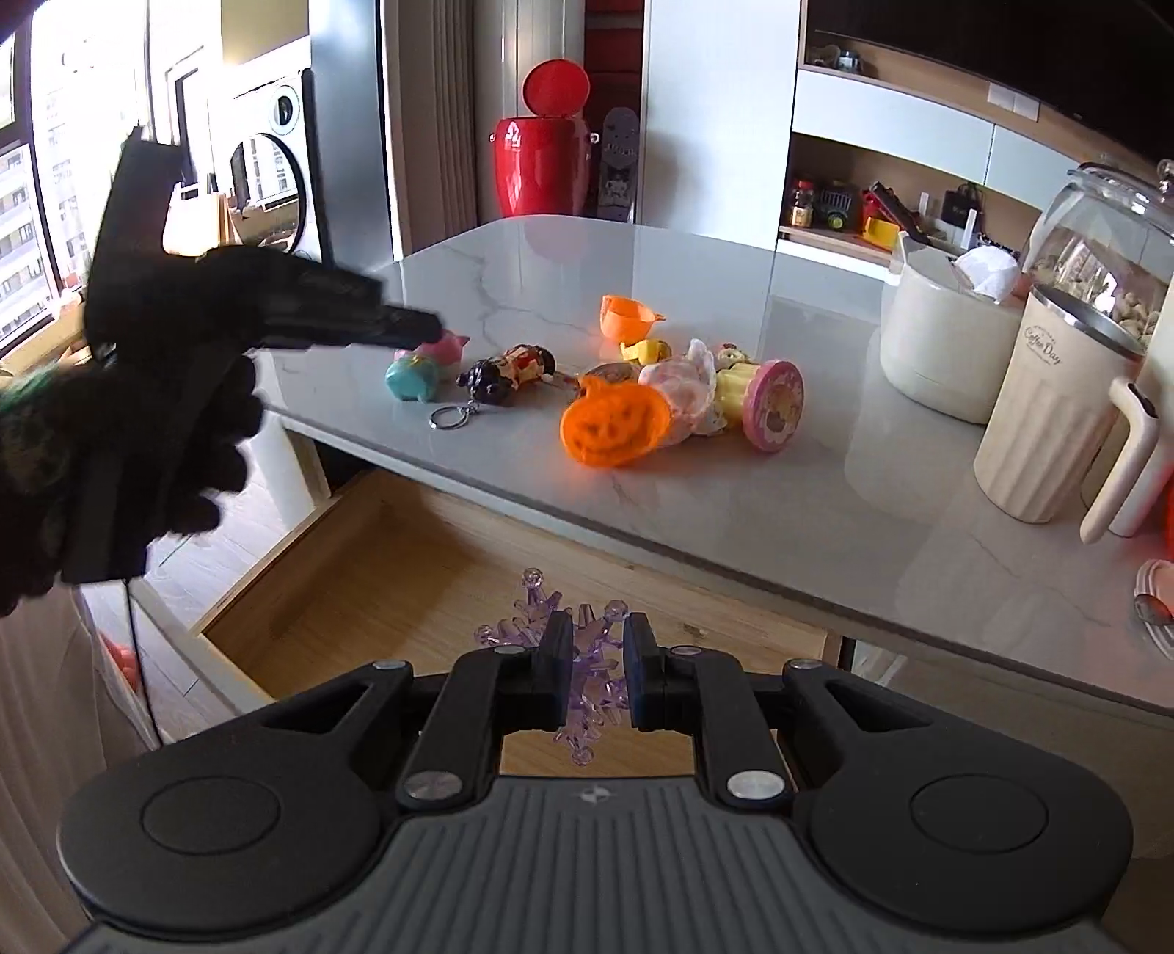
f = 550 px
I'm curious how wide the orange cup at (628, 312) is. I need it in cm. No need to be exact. About 4 cm, judging by the image.
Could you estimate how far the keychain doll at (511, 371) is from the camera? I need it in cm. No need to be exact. 33 cm or so.
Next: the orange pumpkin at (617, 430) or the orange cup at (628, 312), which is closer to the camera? The orange pumpkin.
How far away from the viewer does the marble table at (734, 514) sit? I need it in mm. 254 mm, roughly.
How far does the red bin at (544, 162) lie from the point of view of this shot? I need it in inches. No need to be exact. Approximately 44 in.
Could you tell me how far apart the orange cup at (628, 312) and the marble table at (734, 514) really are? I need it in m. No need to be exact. ~0.19 m
